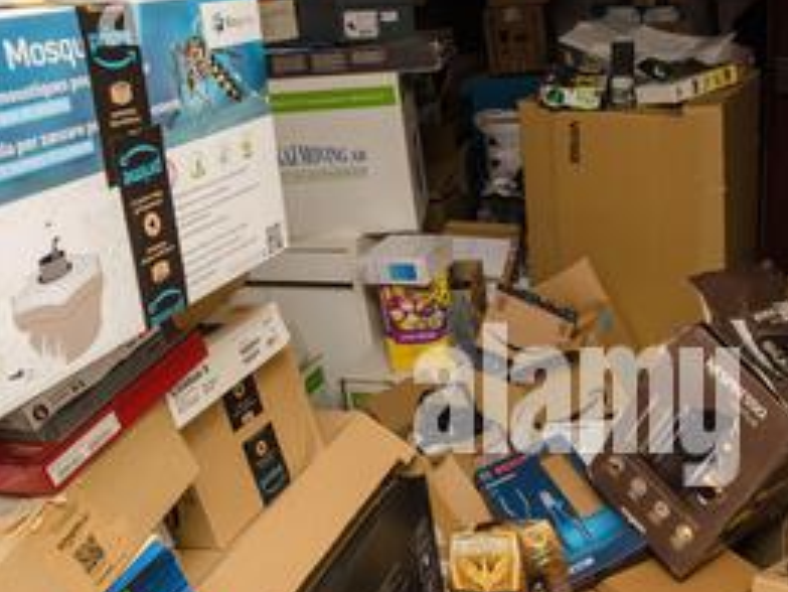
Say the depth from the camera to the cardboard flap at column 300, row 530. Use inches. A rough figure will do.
Somewhere near 78 in.
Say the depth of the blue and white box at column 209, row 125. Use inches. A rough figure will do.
Somewhere near 68 in.
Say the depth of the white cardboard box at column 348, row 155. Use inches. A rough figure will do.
Somewhere near 114 in.
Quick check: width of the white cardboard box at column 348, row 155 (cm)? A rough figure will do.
Somewhere near 35 cm.
